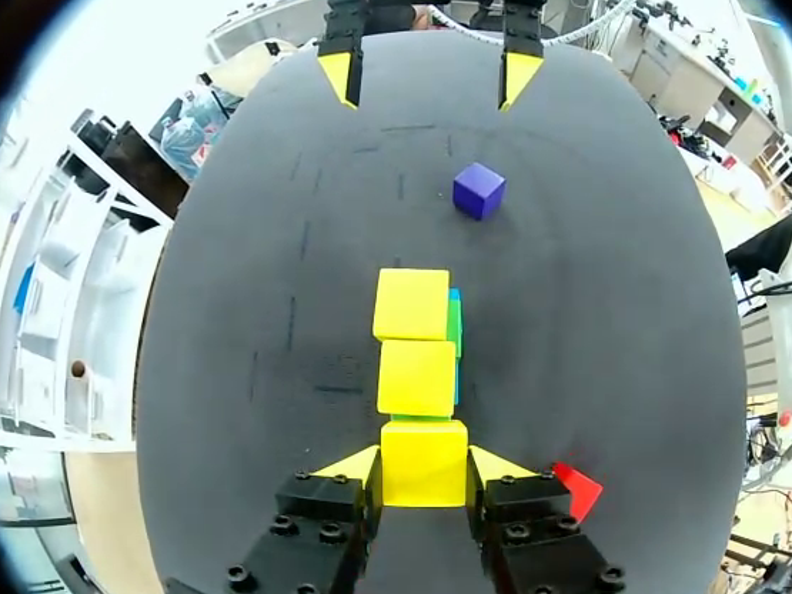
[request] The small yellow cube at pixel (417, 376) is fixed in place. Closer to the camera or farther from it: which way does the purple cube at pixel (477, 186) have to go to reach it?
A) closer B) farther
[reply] A
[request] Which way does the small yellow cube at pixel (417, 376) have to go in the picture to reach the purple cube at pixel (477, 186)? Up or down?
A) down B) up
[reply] B
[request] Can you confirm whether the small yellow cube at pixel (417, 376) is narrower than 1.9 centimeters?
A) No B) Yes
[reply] A
